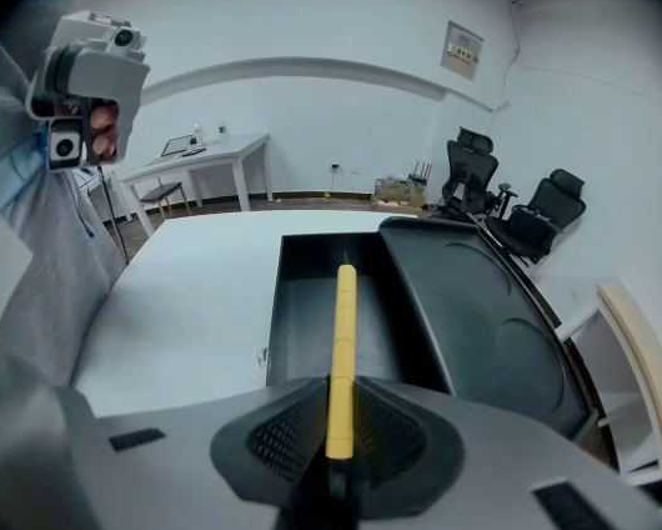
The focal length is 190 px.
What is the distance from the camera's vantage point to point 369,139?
5.736 feet

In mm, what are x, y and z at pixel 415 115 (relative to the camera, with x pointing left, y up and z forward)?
(-853, 1570, 1589)

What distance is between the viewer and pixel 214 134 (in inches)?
59.33

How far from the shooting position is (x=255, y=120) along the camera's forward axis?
1509 mm

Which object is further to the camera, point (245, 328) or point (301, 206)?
point (301, 206)

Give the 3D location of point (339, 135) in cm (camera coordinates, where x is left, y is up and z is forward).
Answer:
(-7.4, 130.2, 170.8)

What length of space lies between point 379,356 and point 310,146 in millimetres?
2059

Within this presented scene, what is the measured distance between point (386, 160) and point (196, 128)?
1970 mm

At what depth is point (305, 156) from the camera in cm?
181.6

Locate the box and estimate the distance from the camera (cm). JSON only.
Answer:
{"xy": [301, 321], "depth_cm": 18.8}

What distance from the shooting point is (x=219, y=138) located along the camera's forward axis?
1480mm

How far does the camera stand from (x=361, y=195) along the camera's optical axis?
2161 millimetres

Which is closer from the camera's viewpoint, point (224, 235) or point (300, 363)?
point (300, 363)

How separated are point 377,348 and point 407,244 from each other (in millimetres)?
110

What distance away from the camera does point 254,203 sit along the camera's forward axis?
1.990 metres

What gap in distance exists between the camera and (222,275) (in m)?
0.251

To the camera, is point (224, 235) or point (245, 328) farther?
point (224, 235)

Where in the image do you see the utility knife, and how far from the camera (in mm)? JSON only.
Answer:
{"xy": [341, 321], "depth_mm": 110}

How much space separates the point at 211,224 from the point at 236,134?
183.5 centimetres
